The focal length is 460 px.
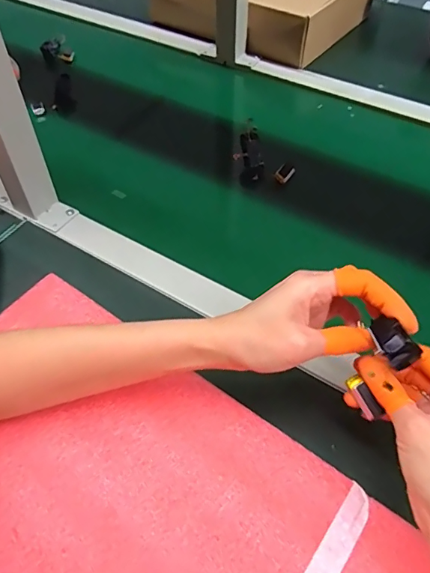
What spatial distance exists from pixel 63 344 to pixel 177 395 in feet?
0.347

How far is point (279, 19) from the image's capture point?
0.715 metres

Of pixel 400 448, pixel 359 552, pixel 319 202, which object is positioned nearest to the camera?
pixel 400 448

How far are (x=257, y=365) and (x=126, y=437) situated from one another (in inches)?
5.16

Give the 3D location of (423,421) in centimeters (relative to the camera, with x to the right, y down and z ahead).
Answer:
(12.7, 8.2, 28.4)

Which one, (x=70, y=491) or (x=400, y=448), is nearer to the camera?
(x=400, y=448)

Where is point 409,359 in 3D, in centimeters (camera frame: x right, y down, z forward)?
(11.7, 4.4, 28.1)

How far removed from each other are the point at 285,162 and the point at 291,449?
360mm

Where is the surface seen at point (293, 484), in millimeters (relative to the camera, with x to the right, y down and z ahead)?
(57, 145, 342)

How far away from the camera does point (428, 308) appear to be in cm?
48.9

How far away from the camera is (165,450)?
0.360m

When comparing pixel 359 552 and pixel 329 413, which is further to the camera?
pixel 329 413

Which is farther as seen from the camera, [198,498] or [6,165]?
[6,165]

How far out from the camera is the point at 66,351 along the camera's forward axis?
335mm

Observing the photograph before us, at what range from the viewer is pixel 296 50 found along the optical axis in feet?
2.392

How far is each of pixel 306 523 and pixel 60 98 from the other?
65.6 cm

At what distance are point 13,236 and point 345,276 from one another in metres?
0.376

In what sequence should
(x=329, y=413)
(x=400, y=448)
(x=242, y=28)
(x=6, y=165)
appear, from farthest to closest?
(x=242, y=28)
(x=6, y=165)
(x=329, y=413)
(x=400, y=448)

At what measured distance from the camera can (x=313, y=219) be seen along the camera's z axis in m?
0.593

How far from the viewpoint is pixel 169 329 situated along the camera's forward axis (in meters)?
0.332

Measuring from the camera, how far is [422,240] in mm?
557

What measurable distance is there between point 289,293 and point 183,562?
19.4 cm

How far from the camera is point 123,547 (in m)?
0.320
